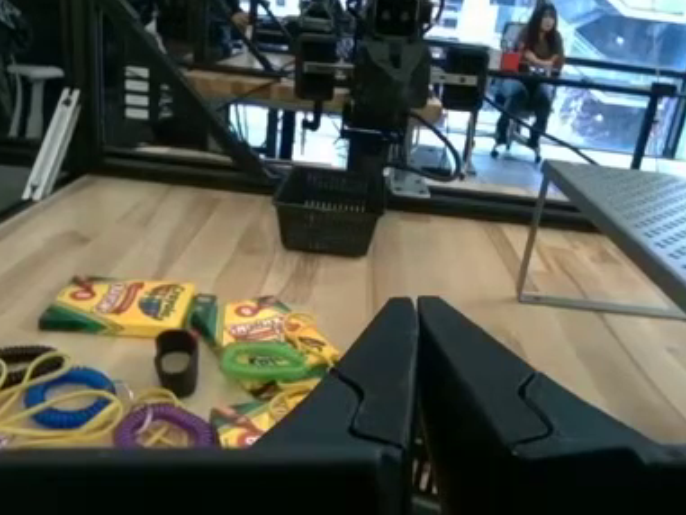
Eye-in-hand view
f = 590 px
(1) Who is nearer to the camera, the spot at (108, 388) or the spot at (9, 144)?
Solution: spot at (108, 388)
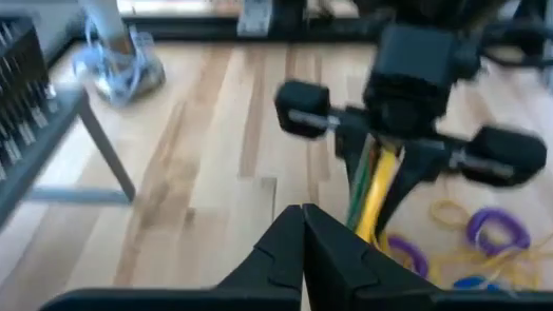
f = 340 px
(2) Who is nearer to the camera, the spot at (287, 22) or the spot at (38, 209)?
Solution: spot at (38, 209)
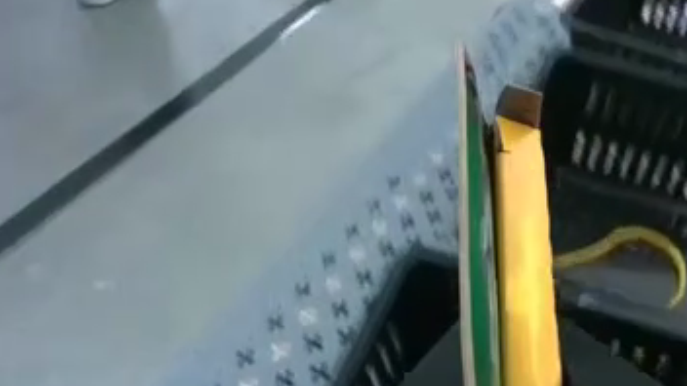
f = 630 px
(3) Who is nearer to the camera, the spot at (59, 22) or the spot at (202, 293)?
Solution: spot at (202, 293)
